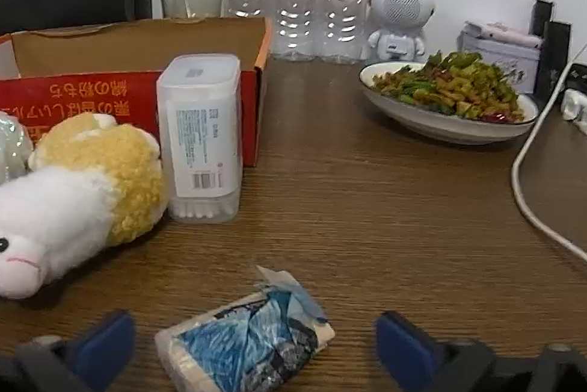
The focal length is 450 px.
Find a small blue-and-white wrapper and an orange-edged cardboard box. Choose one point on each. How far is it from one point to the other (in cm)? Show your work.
Small blue-and-white wrapper: at (224, 357), depth ≈ 16.0 cm
Orange-edged cardboard box: at (70, 77), depth ≈ 27.7 cm
Difference across the image ≈ 18.6 cm
Depth difference = 27.7 - 16.0 = 11.7 cm
Straight-line distance = √(difference across the image² + depth difference²) = √(18.6² + 11.7²) = 22.0 cm
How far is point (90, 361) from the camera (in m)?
0.100
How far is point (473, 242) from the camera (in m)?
0.245
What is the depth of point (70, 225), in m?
0.191
